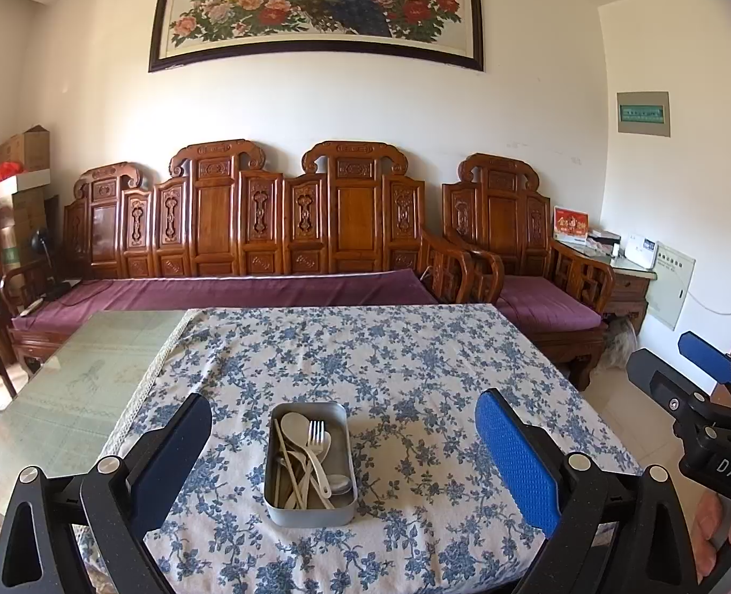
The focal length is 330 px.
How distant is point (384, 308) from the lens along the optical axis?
102.0cm

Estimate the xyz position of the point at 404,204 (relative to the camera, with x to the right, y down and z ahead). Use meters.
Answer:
(0.199, -0.468, 1.620)

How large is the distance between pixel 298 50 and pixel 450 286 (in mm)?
1377

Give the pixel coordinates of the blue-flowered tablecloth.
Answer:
(399, 366)

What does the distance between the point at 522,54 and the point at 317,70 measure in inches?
48.53

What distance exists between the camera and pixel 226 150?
1.43 m

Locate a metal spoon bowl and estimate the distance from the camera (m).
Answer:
[340,484], 0.418 m

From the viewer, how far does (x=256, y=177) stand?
1498mm

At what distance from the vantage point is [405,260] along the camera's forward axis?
5.492ft

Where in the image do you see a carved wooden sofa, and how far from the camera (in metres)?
[260, 227], 1.544 metres

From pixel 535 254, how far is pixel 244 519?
1898 mm

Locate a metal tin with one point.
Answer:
(311,465)

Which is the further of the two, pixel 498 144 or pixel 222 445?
pixel 498 144

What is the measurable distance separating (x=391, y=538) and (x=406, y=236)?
1448 millimetres

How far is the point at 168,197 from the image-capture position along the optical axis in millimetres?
1449

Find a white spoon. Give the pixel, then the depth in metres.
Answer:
(294, 428), 0.508 metres

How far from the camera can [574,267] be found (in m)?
1.51

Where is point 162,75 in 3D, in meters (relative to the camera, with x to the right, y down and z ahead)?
(-1.071, -1.214, 1.229)

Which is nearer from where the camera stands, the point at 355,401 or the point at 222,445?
the point at 222,445

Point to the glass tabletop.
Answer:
(61, 393)

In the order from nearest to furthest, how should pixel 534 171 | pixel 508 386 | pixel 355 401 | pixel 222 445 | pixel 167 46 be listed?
pixel 222 445, pixel 355 401, pixel 508 386, pixel 167 46, pixel 534 171

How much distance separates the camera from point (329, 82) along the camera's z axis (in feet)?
4.63

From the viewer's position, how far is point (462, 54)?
1.39 meters
